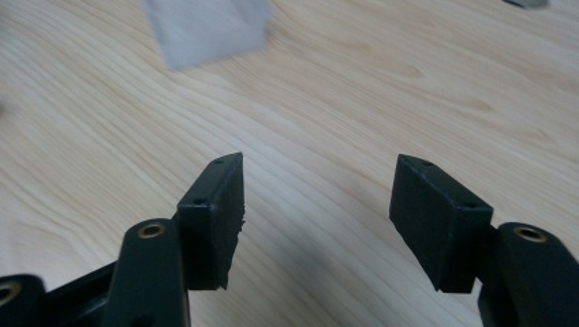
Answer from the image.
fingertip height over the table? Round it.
The fingertips are 4 centimetres off the table.
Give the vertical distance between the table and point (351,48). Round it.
Point (351,48) is 0 centimetres above the table.
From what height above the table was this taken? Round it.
The camera is 14 centimetres above the table.
